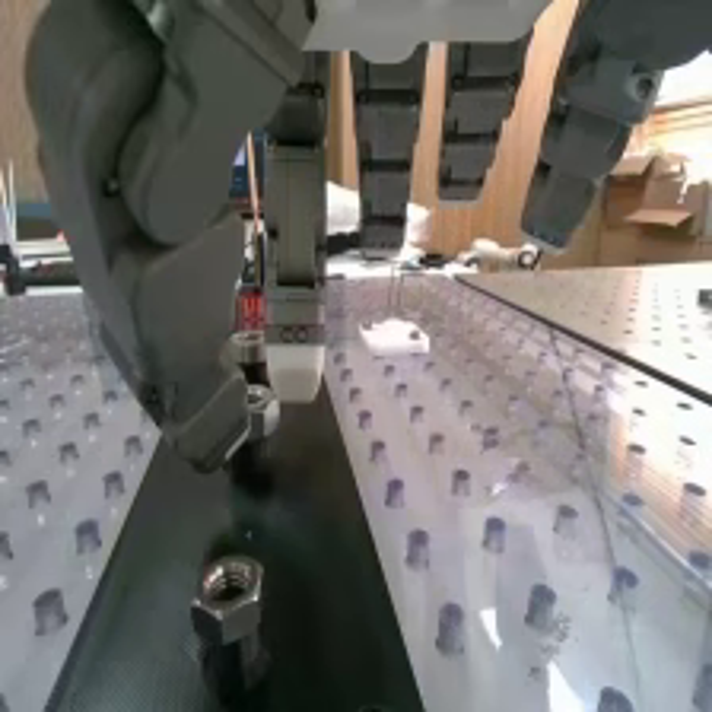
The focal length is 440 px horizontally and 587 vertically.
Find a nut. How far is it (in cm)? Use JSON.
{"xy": [227, 608], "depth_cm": 7.8}
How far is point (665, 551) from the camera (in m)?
0.124
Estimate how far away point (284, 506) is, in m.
0.128
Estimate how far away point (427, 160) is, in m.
2.573
